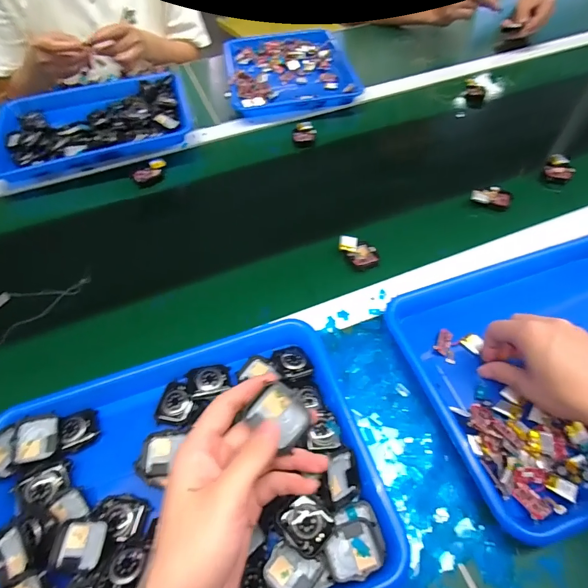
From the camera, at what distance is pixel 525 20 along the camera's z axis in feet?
2.560

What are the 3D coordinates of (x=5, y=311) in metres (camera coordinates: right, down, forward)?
(-0.365, 0.022, 0.472)

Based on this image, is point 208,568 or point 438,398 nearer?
point 208,568

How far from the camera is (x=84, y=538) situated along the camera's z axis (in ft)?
1.017

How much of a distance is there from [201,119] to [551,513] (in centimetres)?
74.1

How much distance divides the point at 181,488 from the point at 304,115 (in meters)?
0.666

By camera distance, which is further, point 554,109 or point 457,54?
point 554,109

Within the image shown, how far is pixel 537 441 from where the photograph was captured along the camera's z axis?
1.090 feet

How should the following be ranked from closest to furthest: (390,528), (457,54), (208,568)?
(208,568)
(390,528)
(457,54)

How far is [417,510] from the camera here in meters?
0.330

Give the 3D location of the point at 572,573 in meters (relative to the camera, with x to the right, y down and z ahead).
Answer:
(0.223, 0.224, 0.298)

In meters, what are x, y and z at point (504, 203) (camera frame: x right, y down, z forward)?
(0.300, -0.128, 0.531)

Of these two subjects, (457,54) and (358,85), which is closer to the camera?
(358,85)

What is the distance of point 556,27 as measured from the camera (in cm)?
124.5

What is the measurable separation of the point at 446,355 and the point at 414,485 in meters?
0.137

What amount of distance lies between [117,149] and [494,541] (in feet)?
2.290

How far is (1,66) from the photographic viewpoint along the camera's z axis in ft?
2.638

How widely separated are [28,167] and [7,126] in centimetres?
12.2

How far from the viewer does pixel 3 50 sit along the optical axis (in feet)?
2.565

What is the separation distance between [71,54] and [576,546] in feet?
3.201

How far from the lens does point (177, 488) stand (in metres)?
0.222

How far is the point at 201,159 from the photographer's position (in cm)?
64.7

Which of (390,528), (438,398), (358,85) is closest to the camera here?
(390,528)
